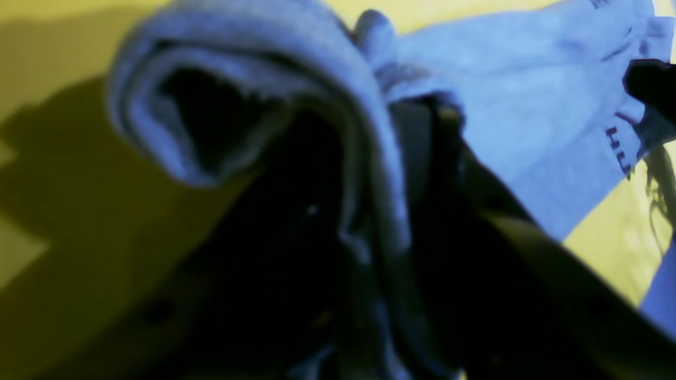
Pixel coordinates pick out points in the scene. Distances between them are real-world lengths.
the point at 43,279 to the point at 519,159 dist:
25.3 cm
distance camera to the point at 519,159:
29.8 cm
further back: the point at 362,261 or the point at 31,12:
the point at 31,12
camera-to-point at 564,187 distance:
34.7 cm
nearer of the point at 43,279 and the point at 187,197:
the point at 43,279
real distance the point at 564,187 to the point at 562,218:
2.4 cm
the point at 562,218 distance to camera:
33.9 cm
